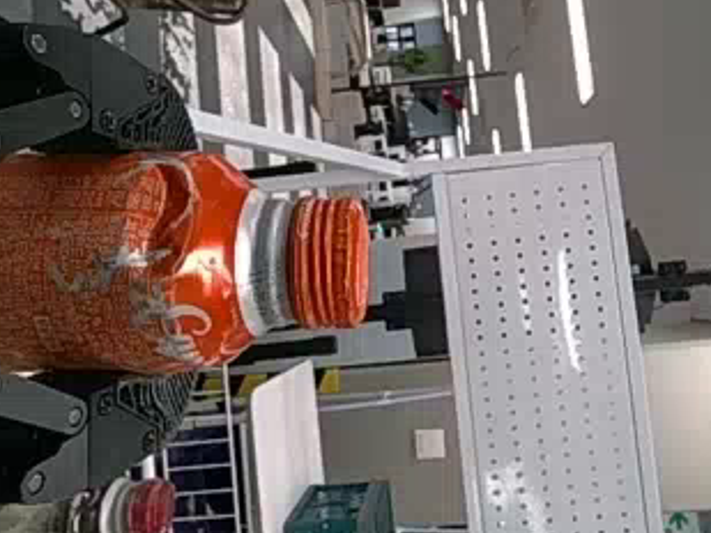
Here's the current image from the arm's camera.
- the spot at pixel x=360, y=421 further from lens than the spot at pixel x=693, y=136
Answer yes or no.
- no
- Please tell me whether the spot at pixel x=509, y=456 or the spot at pixel x=401, y=501 is farther from the camera.
- the spot at pixel x=401, y=501
- Which has more distance from the camera: the spot at pixel x=590, y=113 or the spot at pixel x=544, y=237?
- the spot at pixel x=590, y=113
- Depth to the spot at pixel x=314, y=414, please.
- 5.5 feet
- Find the real distance, not the image one, between the spot at pixel x=693, y=136 and the spot at pixel x=590, y=113.
- 4.8 feet
